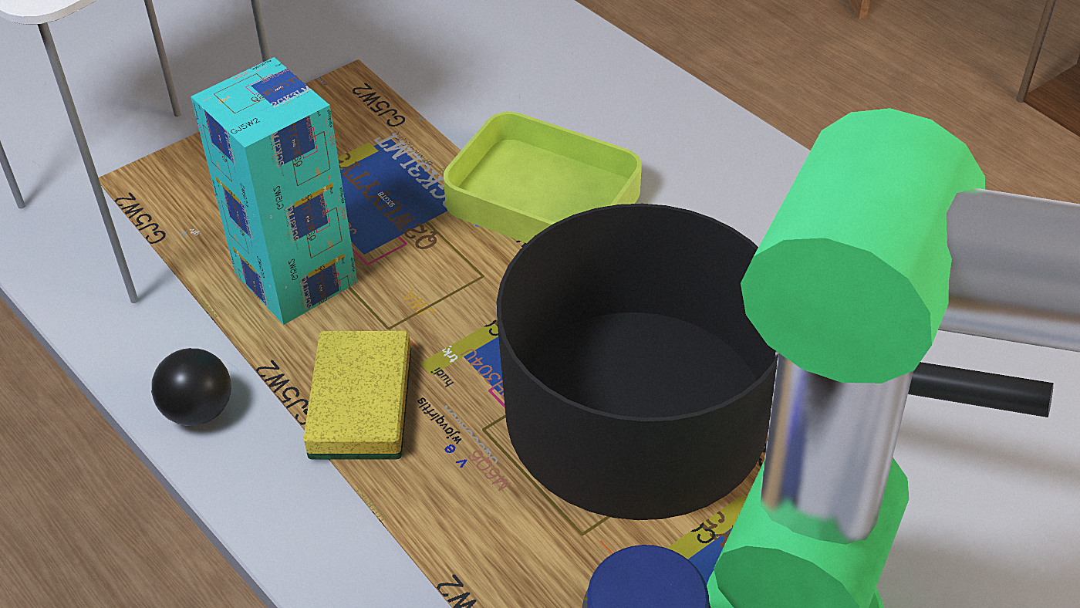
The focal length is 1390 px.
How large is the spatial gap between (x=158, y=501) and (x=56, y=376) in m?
0.27

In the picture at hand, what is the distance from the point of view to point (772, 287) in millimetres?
617

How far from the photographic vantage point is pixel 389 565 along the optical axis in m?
0.94

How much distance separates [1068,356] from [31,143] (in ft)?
2.94

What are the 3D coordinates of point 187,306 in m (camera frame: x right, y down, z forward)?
(-0.281, 0.002, 1.104)

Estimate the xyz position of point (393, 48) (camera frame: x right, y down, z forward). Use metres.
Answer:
(-0.141, -0.244, 1.329)

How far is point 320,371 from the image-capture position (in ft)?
3.35

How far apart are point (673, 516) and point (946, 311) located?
0.38 meters

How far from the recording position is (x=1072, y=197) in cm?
209.4

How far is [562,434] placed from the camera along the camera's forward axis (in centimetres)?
91.2

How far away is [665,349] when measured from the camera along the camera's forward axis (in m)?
1.06

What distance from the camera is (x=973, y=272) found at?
1.988 ft

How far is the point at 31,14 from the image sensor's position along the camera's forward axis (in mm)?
885

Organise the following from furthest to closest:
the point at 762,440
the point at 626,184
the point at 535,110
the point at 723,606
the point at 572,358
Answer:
the point at 535,110 → the point at 626,184 → the point at 572,358 → the point at 762,440 → the point at 723,606

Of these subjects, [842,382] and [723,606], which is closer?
[842,382]

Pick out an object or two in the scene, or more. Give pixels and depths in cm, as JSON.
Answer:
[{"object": "tray", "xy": [535, 176], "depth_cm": 119.5}, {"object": "pot", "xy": [656, 352], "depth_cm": 105.7}]

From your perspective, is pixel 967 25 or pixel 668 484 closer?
pixel 668 484

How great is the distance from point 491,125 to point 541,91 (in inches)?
3.84
